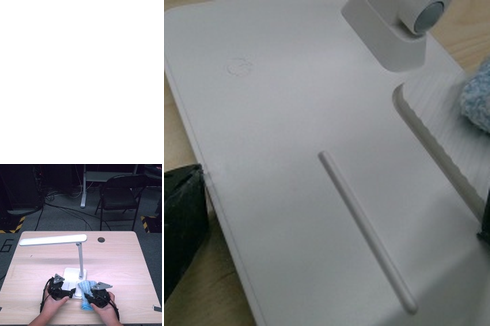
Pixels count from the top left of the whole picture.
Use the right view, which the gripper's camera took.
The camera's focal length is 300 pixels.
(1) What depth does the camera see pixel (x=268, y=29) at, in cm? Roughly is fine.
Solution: 12 centimeters
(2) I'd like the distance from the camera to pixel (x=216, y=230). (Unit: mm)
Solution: 85 millimeters
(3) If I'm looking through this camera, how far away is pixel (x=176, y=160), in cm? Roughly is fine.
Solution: 10 centimeters
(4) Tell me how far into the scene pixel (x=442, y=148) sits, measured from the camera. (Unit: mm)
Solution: 111 millimeters
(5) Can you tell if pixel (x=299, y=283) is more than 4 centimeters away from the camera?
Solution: yes
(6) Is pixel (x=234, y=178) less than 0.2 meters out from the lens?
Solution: yes
